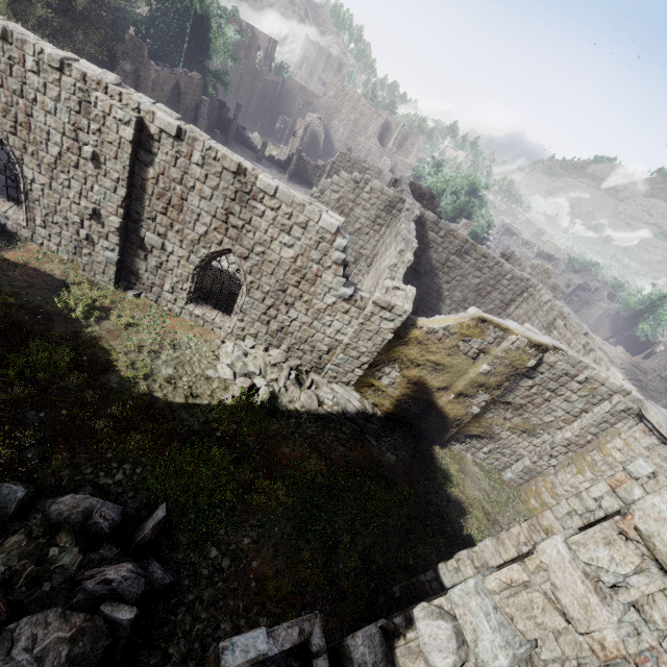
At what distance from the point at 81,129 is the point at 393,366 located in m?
12.8

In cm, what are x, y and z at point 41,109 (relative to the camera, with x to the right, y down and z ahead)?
(-879, -672, 1003)

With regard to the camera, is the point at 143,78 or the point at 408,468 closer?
the point at 408,468

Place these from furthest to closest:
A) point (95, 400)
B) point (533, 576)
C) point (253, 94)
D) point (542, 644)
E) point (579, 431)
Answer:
point (253, 94) → point (579, 431) → point (95, 400) → point (542, 644) → point (533, 576)

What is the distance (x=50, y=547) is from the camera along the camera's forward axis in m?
6.21

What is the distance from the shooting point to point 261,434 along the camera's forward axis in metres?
10.9

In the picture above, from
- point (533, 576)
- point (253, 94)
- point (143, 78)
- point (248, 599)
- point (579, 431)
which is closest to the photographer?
point (533, 576)

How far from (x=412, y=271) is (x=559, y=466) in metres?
12.6

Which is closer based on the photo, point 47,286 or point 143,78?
point 47,286

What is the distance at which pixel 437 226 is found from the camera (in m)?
19.2

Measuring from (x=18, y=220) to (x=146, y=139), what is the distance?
662cm

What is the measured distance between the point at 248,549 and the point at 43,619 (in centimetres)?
401

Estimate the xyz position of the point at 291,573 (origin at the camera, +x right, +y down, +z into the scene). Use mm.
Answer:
(-1030, 5864, 8141)

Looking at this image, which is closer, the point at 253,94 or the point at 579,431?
the point at 579,431

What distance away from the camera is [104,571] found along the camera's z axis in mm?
6020

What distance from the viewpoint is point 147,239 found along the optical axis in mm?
11703

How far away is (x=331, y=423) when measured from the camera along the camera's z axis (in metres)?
12.8

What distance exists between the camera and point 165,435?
9.37 m

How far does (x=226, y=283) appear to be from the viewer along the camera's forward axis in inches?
666

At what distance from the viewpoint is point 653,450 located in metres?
11.4

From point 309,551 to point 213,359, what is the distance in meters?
7.20

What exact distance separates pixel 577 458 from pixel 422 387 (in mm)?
6827

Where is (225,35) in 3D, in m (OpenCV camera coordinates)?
(-8.78, -24.23, 27.16)
